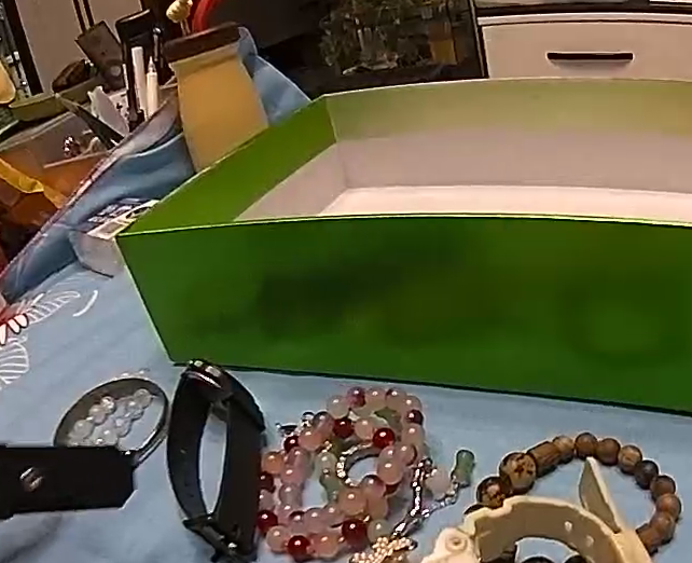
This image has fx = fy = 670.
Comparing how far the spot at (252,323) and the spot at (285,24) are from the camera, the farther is the spot at (285,24).
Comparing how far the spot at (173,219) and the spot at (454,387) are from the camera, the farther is the spot at (173,219).
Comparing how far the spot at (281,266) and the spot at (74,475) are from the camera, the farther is the spot at (281,266).
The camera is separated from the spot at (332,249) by 0.24 metres.
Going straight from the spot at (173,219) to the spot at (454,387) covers 0.17 metres.
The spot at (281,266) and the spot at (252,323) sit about 0.04 metres from each other.
